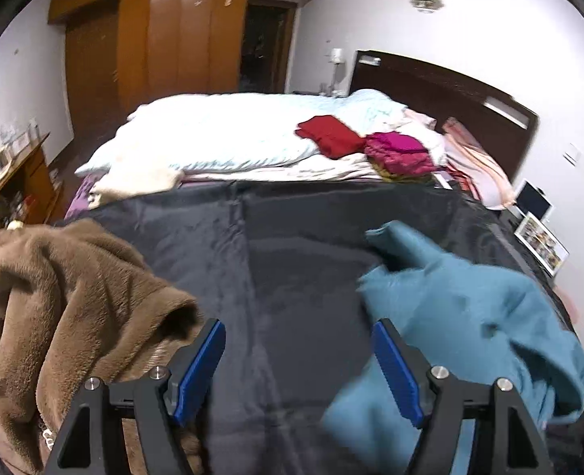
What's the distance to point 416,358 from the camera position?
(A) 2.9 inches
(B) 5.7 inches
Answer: A
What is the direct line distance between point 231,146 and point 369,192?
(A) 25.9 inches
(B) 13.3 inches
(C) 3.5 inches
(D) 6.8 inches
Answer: A
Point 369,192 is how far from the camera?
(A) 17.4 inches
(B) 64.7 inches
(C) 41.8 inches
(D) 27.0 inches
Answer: A
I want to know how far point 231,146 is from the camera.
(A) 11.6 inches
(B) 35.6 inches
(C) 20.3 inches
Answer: B
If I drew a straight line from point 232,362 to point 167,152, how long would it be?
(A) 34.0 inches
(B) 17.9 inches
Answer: A
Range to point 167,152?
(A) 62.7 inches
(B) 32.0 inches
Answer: B
